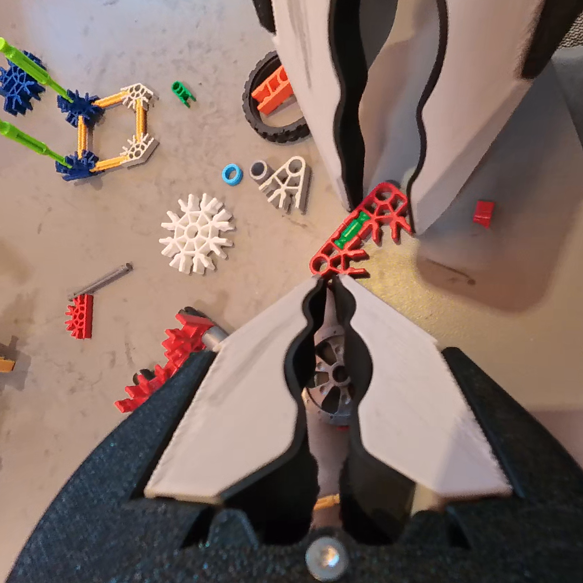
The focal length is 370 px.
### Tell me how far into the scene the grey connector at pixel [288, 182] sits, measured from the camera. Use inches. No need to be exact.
7

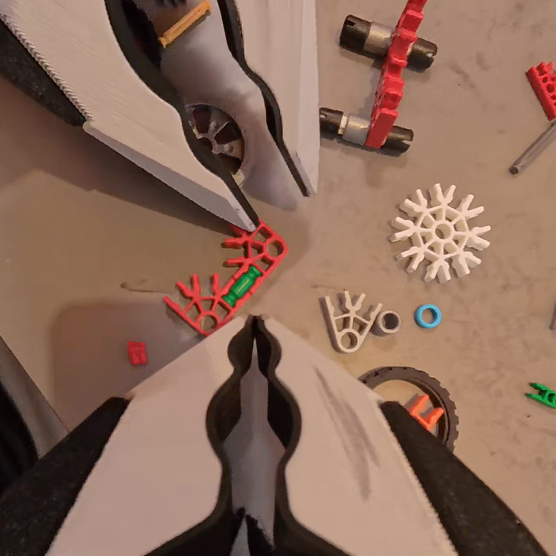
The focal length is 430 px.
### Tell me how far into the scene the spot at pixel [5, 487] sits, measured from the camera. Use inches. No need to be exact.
8

